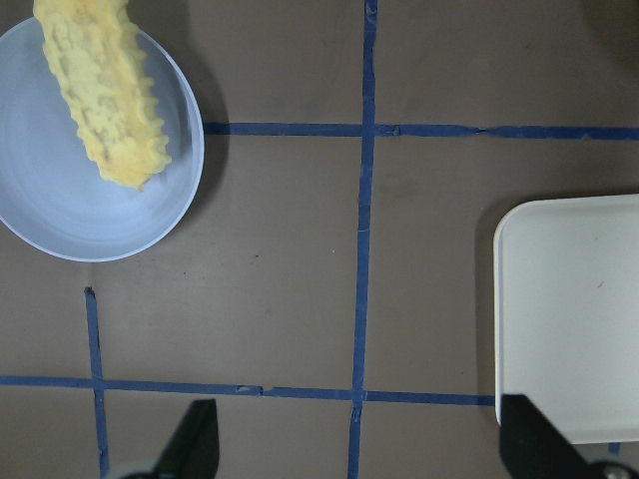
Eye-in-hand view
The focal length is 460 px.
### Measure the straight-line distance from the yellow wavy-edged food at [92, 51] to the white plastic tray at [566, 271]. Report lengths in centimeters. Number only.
40.8

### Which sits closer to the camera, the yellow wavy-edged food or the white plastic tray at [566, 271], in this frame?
yellow wavy-edged food

